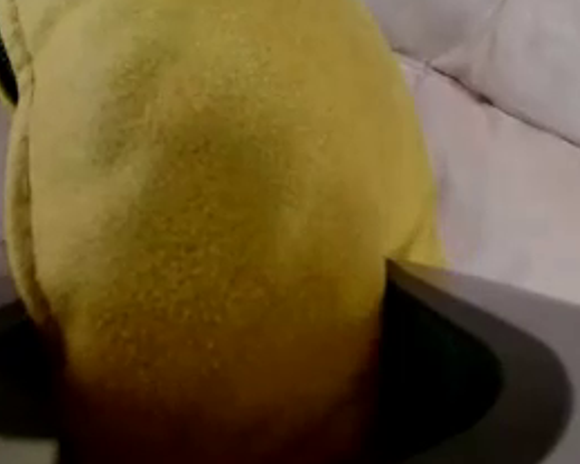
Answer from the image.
- the yellow pillow seen at (189,153) distance from the point at (484,75): 20.0 cm
- the point at (509,81) distance from the point at (442,5): 6.2 cm
- the point at (500,61) distance from the point at (469,189): 7.9 cm
- the point at (34,86) distance from the point at (484,173): 20.6 cm
- the point at (509,81) distance from viewpoint: 17.4 cm
- estimated depth of the yellow pillow seen at (189,153): 5.6 cm
- sensor-to-point at (500,61) distance: 17.0 cm
